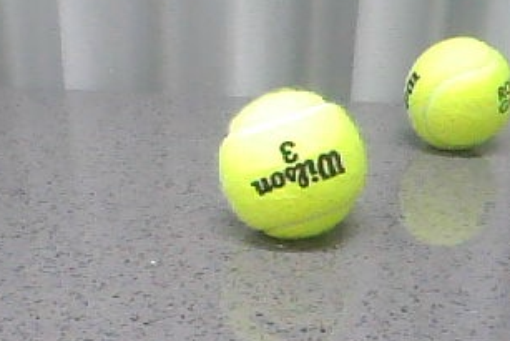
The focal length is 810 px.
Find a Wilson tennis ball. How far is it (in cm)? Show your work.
Position in the image: (294, 165)
Edge pixels: (292, 90), (292, 238)
Size in the image = 238 - 90 = 148 px
Real size ≈ 6.5 cm
Depth = focal length × real size / size in the image = 810 × 6.5 / 148 = 35.6 cm
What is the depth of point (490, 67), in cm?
48.3
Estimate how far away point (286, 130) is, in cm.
34.8
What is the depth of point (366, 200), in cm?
43.2
